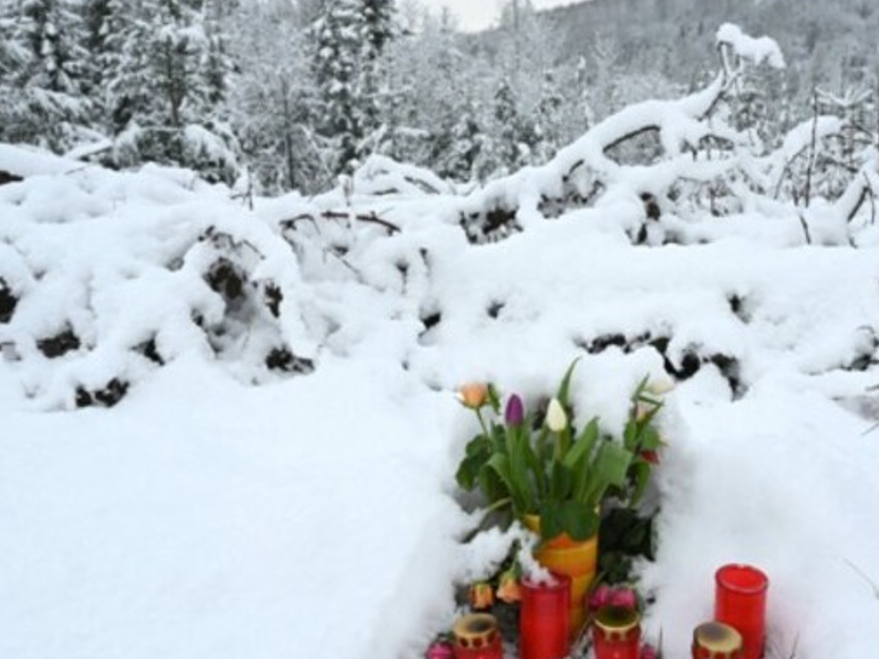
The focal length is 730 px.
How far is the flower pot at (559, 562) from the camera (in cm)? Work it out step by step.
Opposite edges: (524, 516), (578, 630)
Actual size ≈ 30.2 cm
Apparent size = √((578 − 524)² + (630 − 516)²) = 126 px
Distance from the camera = focal length × actual size ÷ apparent size = 730 × 30.2 ÷ 126 = 175.0 cm
